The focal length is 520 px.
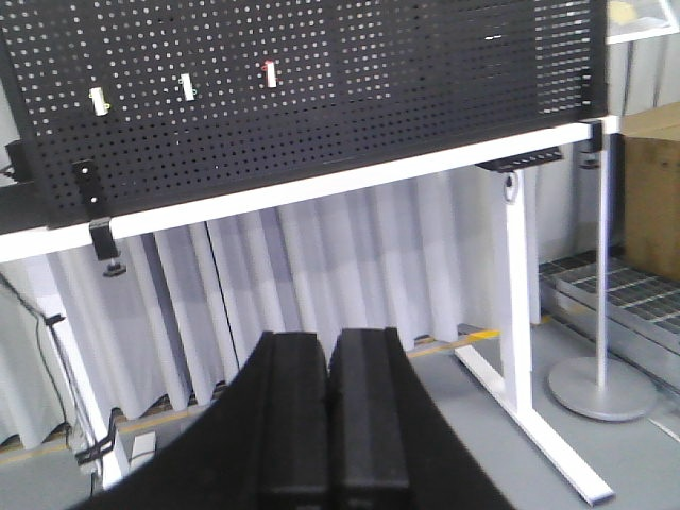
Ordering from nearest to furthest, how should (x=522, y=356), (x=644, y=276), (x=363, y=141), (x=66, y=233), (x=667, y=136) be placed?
(x=66, y=233) < (x=363, y=141) < (x=522, y=356) < (x=667, y=136) < (x=644, y=276)

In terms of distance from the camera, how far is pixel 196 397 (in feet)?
5.42

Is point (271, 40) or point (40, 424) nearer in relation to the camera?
point (271, 40)

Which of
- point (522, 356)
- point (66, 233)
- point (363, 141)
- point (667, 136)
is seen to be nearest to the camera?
point (66, 233)

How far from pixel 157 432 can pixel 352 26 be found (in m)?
1.31

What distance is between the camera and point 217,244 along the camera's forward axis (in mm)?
1503

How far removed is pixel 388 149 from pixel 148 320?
100.3 cm

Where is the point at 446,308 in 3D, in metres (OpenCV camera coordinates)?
(0.401, 0.259, 1.774)

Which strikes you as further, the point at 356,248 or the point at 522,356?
the point at 356,248

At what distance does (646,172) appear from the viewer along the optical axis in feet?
5.28

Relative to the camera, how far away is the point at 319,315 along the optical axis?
1.68m

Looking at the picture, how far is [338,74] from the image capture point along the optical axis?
843 mm

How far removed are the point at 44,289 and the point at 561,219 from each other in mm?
1724

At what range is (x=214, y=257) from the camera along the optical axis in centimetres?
152.3

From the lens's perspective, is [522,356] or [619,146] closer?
[522,356]

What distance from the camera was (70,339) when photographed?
1.06 m

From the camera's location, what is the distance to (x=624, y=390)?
1448 mm

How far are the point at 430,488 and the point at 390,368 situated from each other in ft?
0.10

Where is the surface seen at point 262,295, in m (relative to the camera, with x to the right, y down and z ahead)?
(-0.199, 0.195, 1.600)

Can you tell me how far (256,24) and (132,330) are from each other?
1094mm

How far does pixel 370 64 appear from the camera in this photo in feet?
2.79

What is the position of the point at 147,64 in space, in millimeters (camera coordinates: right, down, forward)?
(-264, -246, 771)

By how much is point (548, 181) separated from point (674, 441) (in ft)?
3.08
